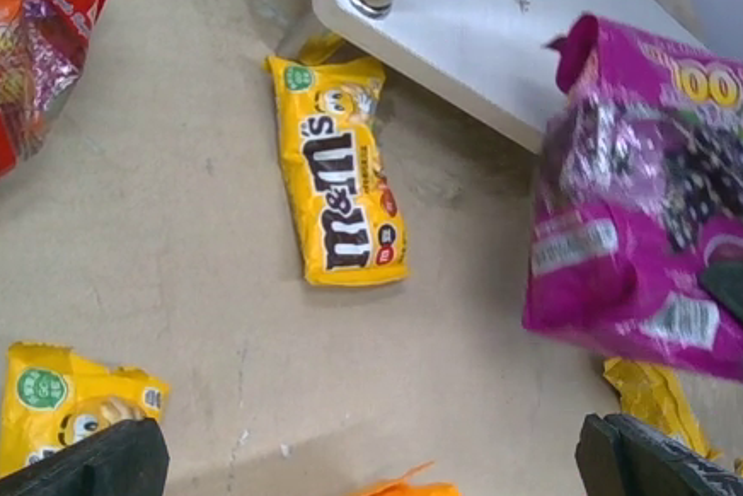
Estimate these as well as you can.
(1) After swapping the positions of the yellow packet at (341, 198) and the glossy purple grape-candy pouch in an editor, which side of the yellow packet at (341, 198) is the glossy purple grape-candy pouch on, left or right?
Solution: left
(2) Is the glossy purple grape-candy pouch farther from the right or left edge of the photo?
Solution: left
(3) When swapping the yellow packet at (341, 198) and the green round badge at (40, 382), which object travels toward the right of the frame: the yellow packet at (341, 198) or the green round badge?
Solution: the green round badge
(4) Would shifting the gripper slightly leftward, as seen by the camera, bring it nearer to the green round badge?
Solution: yes
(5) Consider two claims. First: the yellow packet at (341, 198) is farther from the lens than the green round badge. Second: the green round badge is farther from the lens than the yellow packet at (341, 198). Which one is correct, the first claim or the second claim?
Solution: the first claim
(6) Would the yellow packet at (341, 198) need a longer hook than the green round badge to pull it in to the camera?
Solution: yes
